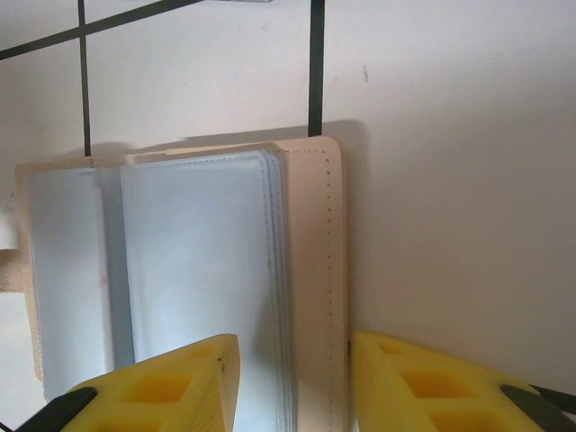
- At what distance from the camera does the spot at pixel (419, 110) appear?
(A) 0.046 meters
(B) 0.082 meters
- B
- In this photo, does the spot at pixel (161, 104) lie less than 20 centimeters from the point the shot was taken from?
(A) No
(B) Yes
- B
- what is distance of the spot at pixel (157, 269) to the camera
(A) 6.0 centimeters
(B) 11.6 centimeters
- B
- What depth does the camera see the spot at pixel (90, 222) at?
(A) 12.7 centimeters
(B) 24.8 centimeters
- A
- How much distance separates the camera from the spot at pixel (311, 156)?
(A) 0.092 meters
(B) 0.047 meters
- A
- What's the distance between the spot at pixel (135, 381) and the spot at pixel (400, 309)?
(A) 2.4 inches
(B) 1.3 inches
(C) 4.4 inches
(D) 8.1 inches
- A
